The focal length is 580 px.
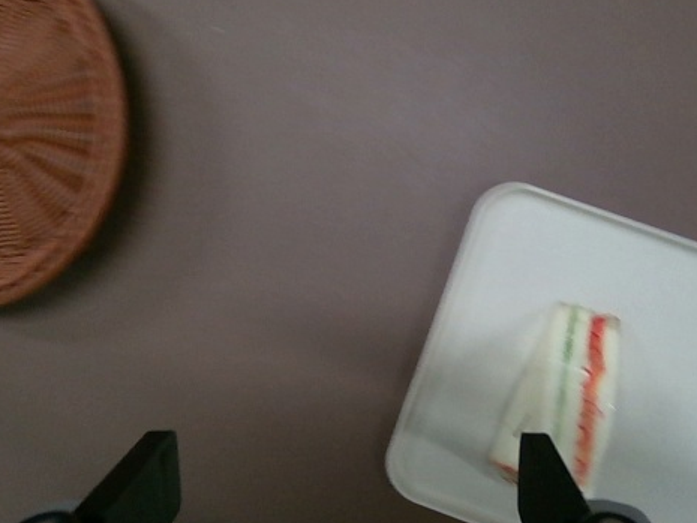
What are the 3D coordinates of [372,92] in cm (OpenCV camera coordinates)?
(1.9, -13.2, 45.3)

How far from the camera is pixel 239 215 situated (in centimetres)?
48.0

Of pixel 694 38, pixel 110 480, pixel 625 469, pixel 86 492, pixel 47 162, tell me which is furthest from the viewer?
pixel 86 492

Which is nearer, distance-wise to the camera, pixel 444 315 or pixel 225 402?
pixel 444 315

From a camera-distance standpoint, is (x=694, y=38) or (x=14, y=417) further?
(x=14, y=417)

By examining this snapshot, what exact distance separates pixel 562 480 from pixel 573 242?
0.344 metres

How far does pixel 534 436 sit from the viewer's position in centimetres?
13.5

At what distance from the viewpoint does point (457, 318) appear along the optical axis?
0.451m

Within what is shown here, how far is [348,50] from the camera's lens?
45.4 cm

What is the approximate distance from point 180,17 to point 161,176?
12.8 centimetres

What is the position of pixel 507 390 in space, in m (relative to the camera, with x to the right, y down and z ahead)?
(0.125, 0.101, 0.447)

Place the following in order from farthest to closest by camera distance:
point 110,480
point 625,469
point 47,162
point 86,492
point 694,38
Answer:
point 86,492
point 47,162
point 625,469
point 694,38
point 110,480

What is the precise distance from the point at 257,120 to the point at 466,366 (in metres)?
0.257

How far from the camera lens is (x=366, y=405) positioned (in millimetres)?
473

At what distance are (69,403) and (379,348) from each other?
0.902ft

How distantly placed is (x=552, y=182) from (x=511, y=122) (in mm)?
55

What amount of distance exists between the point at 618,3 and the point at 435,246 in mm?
227

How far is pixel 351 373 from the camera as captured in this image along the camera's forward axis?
0.474 m

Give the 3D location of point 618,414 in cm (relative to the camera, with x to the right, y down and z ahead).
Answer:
(20.8, 11.8, 43.3)

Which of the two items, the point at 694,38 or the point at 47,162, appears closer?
the point at 694,38

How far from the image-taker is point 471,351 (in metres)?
0.451

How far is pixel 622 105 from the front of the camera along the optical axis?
0.418 metres

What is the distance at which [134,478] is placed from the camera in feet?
0.418
